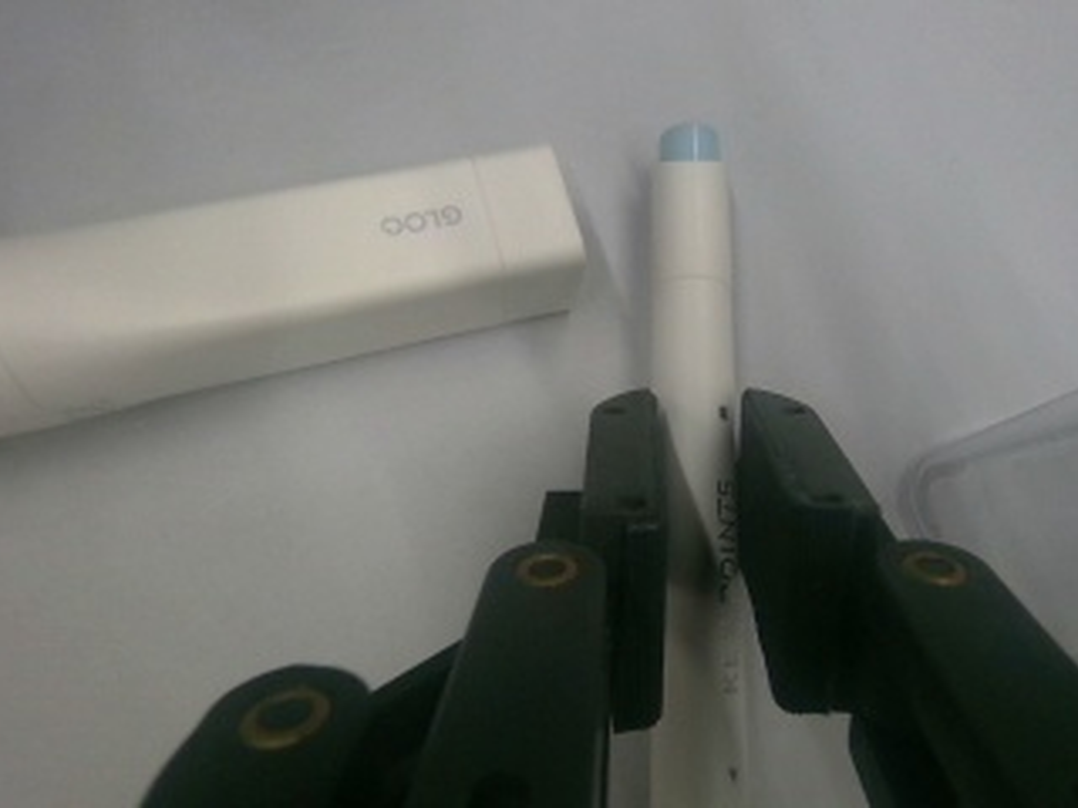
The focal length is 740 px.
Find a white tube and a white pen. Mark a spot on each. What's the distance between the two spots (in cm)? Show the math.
White tube: at (75, 324), depth ≈ 8.5 cm
White pen: at (695, 738), depth ≈ 7.9 cm
Difference in the image plane ≈ 8.5 cm
Depth difference = 8.5 - 7.9 = 0.6 cm
Straight-line distance = sqrt(difference in the image plane^2 + depth difference^2) = sqrt(8.5^2 + 0.6^2) = 8.5 cm
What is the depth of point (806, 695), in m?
0.070
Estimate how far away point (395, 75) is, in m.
0.126
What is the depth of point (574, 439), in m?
0.113
